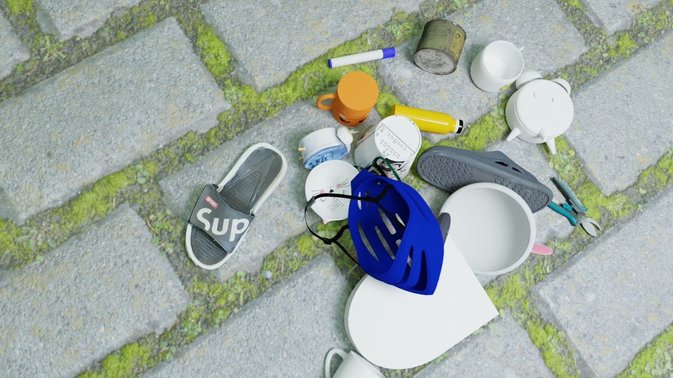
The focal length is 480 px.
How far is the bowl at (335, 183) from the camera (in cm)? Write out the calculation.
Edge pixels: (332, 159), (332, 221)
Actual size: about 11.7 cm
Size in pixels = 221 - 159 = 62 px
Distance = focal length * actual size / size in pixels = 480 * 11.7 / 62 = 90.6 cm
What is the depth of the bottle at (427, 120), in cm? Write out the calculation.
Edge pixels: (390, 114), (463, 127)
Actual size: about 14.9 cm
Size in pixels = sqrt((463 - 390)^2 + (127 - 114)^2) = 74 px
Distance = focal length * actual size / size in pixels = 480 * 14.9 / 74 = 96.6 cm
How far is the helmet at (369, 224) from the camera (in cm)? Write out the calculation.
Edge pixels: (363, 169), (431, 294)
Actual size: about 23.6 cm
Size in pixels = sqrt((431 - 363)^2 + (294 - 169)^2) = 142 px
Distance = focal length * actual size / size in pixels = 480 * 23.6 / 142 = 79.8 cm
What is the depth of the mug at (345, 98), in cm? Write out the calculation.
Edge pixels: (369, 75), (337, 121)
Actual size: about 10.9 cm
Size in pixels = sqrt((369 - 337)^2 + (121 - 75)^2) = 56 px
Distance = focal length * actual size / size in pixels = 480 * 10.9 / 56 = 93.4 cm
